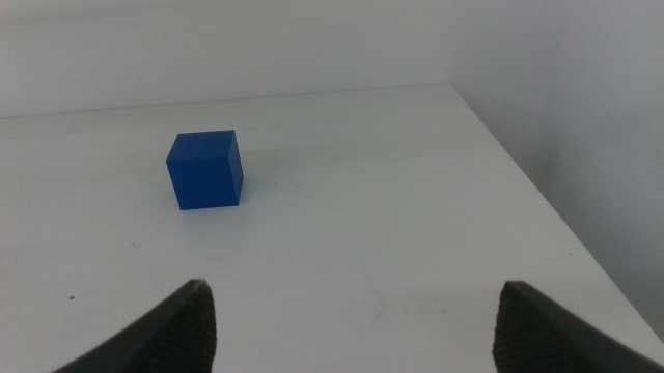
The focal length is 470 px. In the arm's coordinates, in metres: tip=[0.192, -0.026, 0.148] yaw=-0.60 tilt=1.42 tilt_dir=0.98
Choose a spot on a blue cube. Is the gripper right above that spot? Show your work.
Blue cube: pixel (203, 169)
Going straight down, the gripper lands: below the picture
Error right in the picture ≈ -0.118 m
Error up in the picture ≈ 0.259 m
Picture right, in the arm's axes = (cos(yaw), sin(yaw)) = (cos(-0.60), sin(-0.60)) = (0.825, -0.565)
Picture up, in the arm's axes = (-sin(yaw), cos(yaw)) = (0.565, 0.825)
Move = error right × picture right + error up × picture up = -0.118 × (0.825, -0.565) + 0.259 × (0.565, 0.825) = (0.049, 0.280) m
Target = tip + move = (0.192, -0.026) + (0.049, 0.280) = (0.241, 0.254) m
Distance to move = √(0.049² + 0.280²) = 0.284 m
Lined up (within 0.02 m)? 0.284 ≥ 0.02, so no
